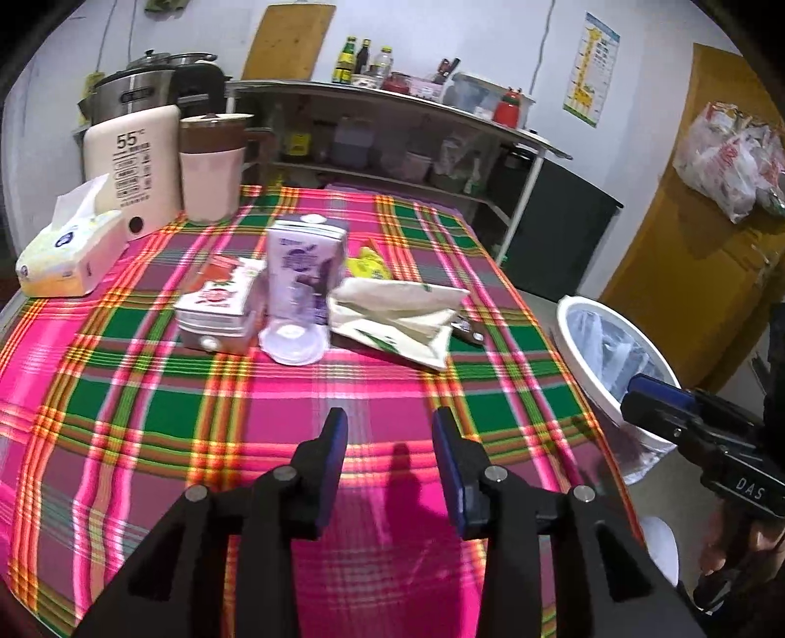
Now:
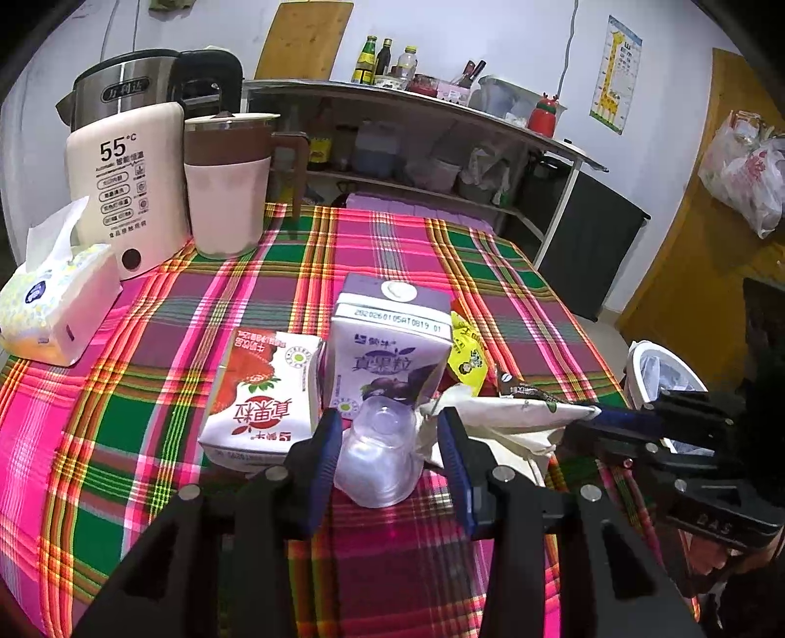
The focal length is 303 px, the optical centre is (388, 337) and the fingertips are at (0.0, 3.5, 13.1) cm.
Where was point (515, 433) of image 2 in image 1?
[408, 316]
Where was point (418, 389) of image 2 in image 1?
[326, 283]
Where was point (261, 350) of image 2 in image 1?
[226, 267]
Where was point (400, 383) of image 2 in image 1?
[314, 278]
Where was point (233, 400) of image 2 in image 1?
[201, 288]
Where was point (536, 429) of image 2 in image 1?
[423, 312]
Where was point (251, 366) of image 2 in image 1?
[218, 274]
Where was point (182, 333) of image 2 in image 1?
[172, 270]
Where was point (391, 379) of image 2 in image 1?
[308, 276]
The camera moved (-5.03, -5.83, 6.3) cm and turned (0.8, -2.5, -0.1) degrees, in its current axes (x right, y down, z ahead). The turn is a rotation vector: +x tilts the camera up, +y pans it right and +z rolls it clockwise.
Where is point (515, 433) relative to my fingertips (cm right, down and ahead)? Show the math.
In image 1: (408, 316)
Lens distortion: too large to triangulate
Depth: about 13.6 cm
Right of the camera: about 6.4 cm
Down from the camera: about 4.8 cm
From the fingertips = (right, down, depth) - fingertips = (6.4, 4.8, 13.6) - (0.0, 3.5, 13.1) = (6.4, 1.3, 0.5) cm
Is that point where the fingertips would close? no
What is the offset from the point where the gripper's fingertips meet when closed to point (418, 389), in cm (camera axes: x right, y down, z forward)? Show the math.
In image 1: (326, 283)
Lens distortion: small
Without the rotation = (326, 283) rotated by (-0.8, 2.5, 0.1) degrees = (340, 288)
Parallax in y = 288 - 389 = -101 px
Pixels from centre = 288 - 337 = -49 px
Depth = (focal length * move down - pixels from centre * move ahead) / parallax = (303 * (-5.83) - (-49) * 6.3) / (-101) = (-1766.49 - (-308.7)) / (-101) = -1457.79 / (-101) = 14.4 cm
Right of the camera = (x - centre x) * depth / focal length = (418 - 388) * 14.4 / 303 = 1.4 cm
Down from the camera = (y - centre y) * depth / focal length = (389 - 337) * 14.4 / 303 = 2.5 cm
From the fingertips = (right, down, depth) - fingertips = (1.4, 2.5, 14.4) - (0.0, 3.5, 13.1) = (1.4, -1.0, 1.3) cm
Is that point where the fingertips would close? no
